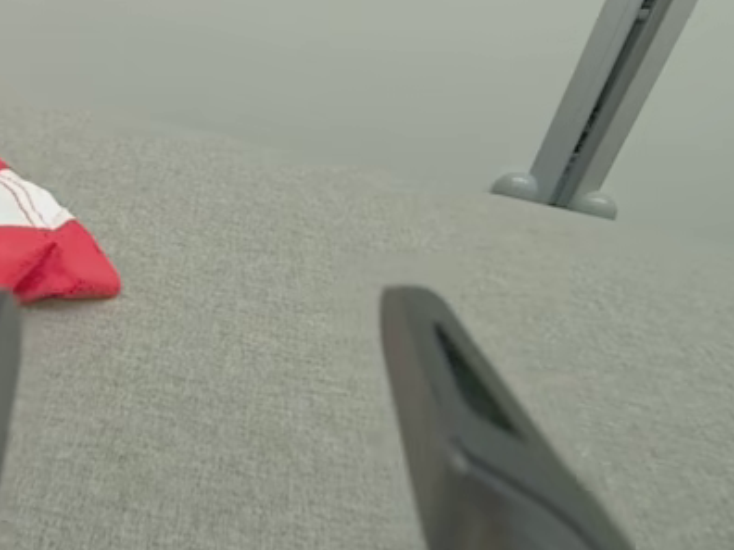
Of the surface at (154, 469) and the surface at (456, 15), the camera is farther from the surface at (456, 15).
Of the surface at (275, 417) and the surface at (582, 328), the one in front from the camera's view is the surface at (275, 417).
The nearer to the camera, of the surface at (486, 87) and the surface at (725, 254), is the surface at (725, 254).
In this image, the depth of the surface at (419, 6) is roughly twenty-nine inches.
The distance separating the surface at (486, 87) and the surface at (456, 15) is roughly three inches.
